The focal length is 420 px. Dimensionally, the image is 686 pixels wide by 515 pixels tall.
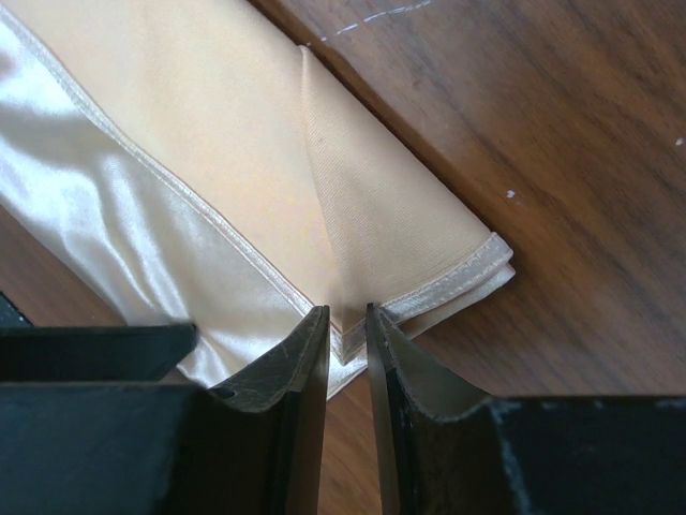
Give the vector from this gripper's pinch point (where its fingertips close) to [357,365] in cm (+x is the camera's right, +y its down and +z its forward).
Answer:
(0.4, 2.2, 1.9)

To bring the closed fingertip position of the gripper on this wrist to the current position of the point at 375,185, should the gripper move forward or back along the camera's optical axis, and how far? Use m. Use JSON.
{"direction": "back", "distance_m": 0.024}

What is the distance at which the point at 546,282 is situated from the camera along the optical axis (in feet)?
0.40

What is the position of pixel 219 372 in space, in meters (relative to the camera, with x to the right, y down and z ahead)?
(-0.068, 0.056, 0.217)

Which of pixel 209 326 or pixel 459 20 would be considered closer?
pixel 459 20

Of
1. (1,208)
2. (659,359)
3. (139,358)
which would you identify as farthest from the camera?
(1,208)

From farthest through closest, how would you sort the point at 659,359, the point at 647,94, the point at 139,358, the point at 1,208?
the point at 1,208 > the point at 139,358 > the point at 659,359 > the point at 647,94

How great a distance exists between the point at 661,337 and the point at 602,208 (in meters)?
0.04

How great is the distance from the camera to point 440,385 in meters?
0.08

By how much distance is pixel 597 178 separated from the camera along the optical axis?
0.10m

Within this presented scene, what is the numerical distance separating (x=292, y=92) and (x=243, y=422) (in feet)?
0.35

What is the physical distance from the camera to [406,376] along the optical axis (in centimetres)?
8.5

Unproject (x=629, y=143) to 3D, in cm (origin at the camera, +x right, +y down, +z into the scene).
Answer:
(6.5, -2.8, 9.7)

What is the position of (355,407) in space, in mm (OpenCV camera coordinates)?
(2, 63, 187)

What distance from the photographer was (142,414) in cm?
3.3

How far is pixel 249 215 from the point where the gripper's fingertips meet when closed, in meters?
0.05

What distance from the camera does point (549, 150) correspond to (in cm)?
10.6

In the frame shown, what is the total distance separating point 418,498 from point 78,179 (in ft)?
0.68

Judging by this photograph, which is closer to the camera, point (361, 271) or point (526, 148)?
point (526, 148)

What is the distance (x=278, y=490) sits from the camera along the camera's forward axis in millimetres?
59

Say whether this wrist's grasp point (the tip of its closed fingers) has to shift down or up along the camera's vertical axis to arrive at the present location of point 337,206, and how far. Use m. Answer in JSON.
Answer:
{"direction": "up", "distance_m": 0.036}

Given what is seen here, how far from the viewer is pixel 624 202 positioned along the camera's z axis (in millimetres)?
103

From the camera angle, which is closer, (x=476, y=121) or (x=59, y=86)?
(x=476, y=121)

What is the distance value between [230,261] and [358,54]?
0.10m

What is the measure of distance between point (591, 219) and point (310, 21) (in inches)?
3.68

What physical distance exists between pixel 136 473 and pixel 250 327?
0.527ft

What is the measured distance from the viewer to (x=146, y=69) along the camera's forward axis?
0.15 m
